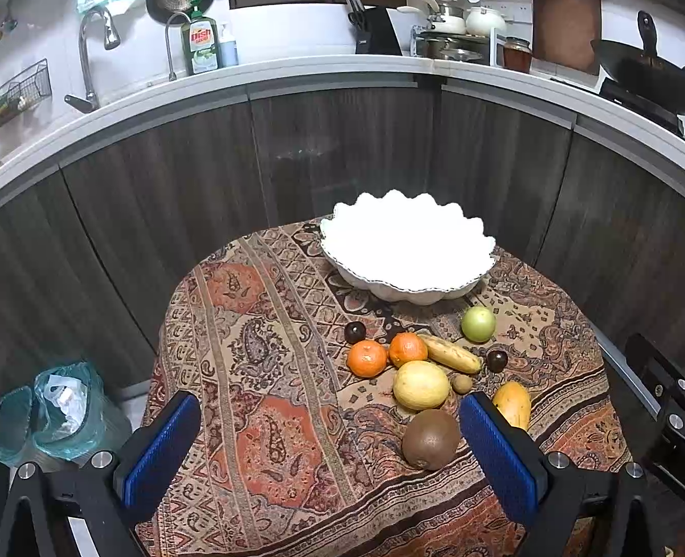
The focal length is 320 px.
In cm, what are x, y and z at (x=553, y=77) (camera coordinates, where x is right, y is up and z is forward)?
(73.0, 71.0, 73.9)

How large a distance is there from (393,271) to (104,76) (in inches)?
41.67

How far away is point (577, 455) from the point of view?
243 mm

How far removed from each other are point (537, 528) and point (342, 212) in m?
0.539

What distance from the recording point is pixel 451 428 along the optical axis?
264mm

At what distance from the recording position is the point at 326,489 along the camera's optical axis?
25.3cm

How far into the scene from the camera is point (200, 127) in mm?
505

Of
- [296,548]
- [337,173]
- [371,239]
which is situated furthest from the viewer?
[337,173]

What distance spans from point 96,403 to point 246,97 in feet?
2.574

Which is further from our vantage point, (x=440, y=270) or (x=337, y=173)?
(x=337, y=173)

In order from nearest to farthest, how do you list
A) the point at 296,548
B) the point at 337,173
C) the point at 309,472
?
the point at 296,548 → the point at 309,472 → the point at 337,173

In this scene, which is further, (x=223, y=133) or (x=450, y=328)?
(x=223, y=133)

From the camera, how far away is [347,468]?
0.273 m

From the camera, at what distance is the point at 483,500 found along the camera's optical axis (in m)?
0.233

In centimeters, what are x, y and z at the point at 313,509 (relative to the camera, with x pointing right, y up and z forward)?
(-2.5, -21.7, 23.9)

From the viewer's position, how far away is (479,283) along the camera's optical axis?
47.6 centimetres

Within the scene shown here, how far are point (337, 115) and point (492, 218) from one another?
40.6cm

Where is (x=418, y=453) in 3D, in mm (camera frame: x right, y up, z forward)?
(72, -159, 252)

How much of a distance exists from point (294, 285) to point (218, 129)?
342 millimetres

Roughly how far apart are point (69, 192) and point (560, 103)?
0.901 meters

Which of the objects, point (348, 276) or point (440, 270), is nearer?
point (348, 276)

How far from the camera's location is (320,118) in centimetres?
60.4

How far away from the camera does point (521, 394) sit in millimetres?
292
